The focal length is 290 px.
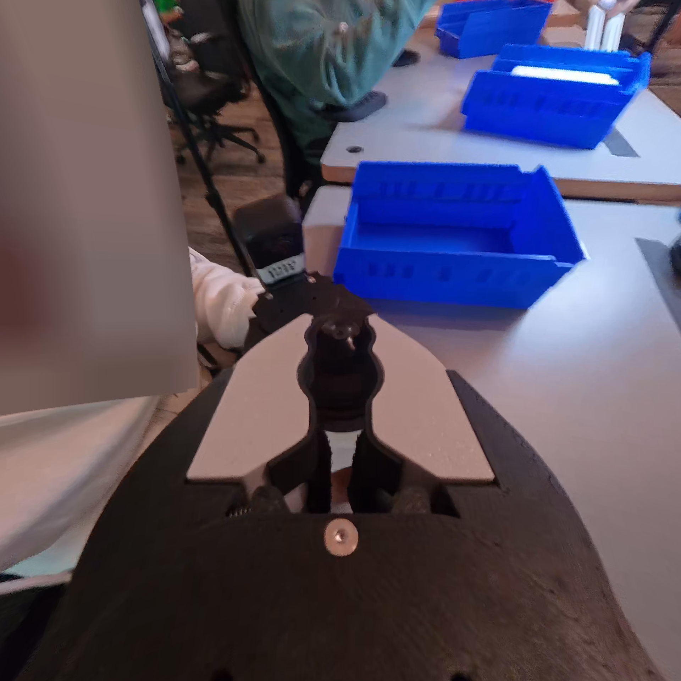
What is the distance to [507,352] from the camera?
0.372 metres

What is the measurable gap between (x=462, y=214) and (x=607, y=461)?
1.325 ft

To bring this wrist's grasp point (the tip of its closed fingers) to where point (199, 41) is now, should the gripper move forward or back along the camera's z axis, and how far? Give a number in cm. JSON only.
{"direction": "forward", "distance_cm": 148.5}

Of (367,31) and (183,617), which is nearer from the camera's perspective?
(183,617)

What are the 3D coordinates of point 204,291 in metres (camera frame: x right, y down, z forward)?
(-0.177, -0.064, 0.373)

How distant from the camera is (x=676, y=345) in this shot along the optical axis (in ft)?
1.195

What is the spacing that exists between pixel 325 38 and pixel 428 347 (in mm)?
713

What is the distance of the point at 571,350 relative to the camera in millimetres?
368

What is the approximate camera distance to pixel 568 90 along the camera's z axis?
0.531m

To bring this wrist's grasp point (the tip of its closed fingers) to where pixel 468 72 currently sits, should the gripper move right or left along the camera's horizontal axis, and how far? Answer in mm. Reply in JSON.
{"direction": "right", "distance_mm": 393}

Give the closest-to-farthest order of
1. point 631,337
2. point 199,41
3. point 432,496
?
1. point 432,496
2. point 631,337
3. point 199,41

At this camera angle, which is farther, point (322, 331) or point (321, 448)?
point (321, 448)

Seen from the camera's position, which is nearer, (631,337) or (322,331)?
(322,331)

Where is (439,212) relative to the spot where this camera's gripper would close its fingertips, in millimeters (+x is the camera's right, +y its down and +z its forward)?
(175, -215, 354)

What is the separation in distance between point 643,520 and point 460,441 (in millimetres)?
347

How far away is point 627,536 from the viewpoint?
10.23 inches

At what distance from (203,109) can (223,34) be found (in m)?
0.416

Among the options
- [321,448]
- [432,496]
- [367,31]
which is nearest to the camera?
[432,496]

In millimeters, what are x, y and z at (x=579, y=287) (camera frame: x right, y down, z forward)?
(355, -79, 425)

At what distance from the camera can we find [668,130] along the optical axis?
0.605 metres

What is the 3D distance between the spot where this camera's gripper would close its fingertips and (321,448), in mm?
195

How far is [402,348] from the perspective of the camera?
0.348ft

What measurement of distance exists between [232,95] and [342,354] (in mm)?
2595

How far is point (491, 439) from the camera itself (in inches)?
2.87

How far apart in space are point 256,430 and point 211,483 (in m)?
0.015

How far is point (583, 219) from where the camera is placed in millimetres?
510

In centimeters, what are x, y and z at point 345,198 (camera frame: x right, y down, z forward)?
(1.1, -29.1, 58.5)
